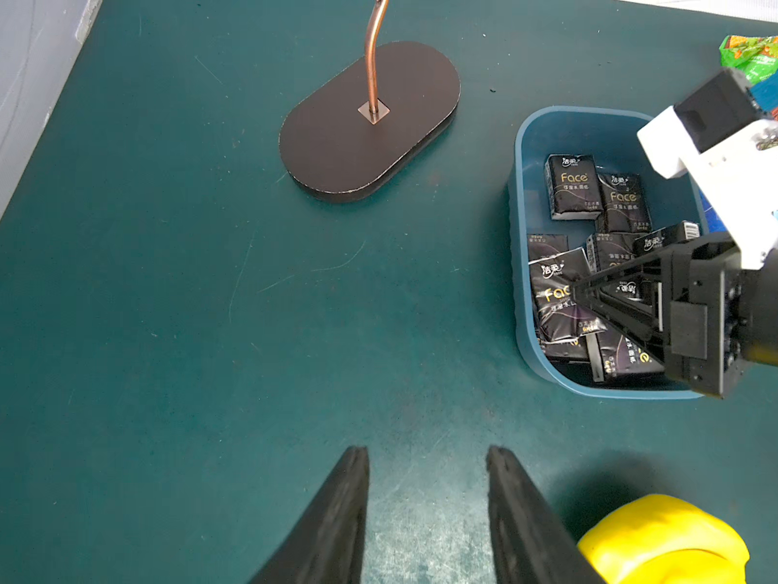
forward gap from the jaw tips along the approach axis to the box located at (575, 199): 25.7 cm.
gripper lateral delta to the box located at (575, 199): 14.3 cm right.
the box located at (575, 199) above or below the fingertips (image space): Above.
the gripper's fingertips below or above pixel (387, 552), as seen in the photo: Above.
